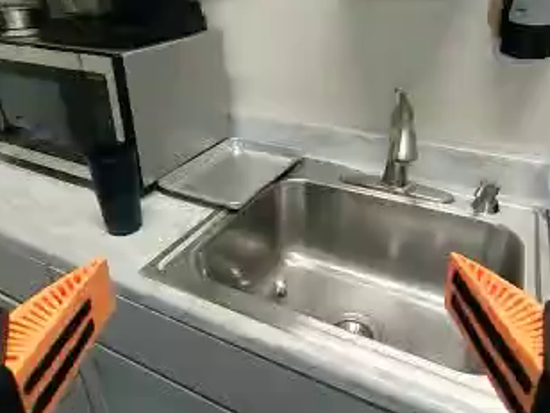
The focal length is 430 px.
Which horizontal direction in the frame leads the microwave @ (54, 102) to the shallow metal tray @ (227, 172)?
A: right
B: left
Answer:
A: right
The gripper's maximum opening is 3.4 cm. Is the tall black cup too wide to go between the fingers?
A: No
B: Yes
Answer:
B: Yes
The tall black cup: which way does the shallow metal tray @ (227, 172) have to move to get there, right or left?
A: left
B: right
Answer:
A: left
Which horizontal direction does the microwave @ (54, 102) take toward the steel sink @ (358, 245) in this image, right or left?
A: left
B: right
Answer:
B: right
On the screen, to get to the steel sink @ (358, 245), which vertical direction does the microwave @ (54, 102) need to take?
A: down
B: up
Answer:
A: down
